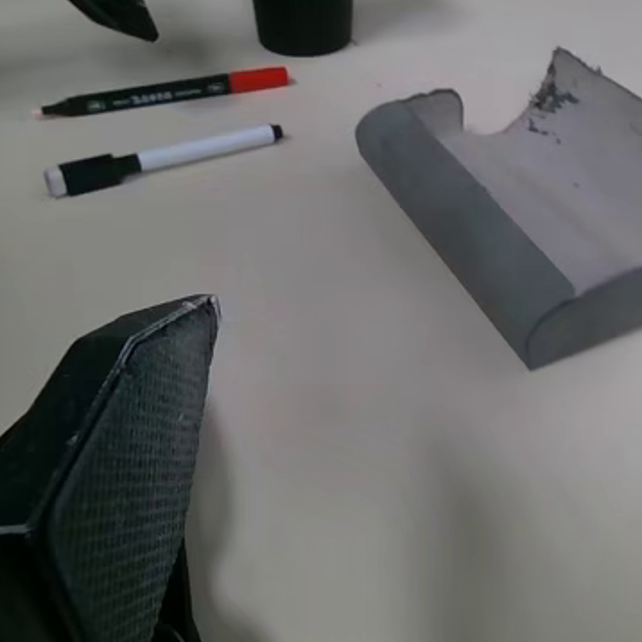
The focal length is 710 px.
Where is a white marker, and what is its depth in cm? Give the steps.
Pixel: (95, 173)
Opposite edges: (48, 184), (280, 130)
Size in the image = √((280 - 48)² + (184 - 130)²) = 238 px
Actual size ≈ 10.1 cm
Depth = focal length × actual size / size in the image = 710 × 10.1 / 238 = 30.1 cm
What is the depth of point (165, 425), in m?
0.079
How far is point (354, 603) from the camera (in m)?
0.164
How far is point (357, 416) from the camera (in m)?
0.208
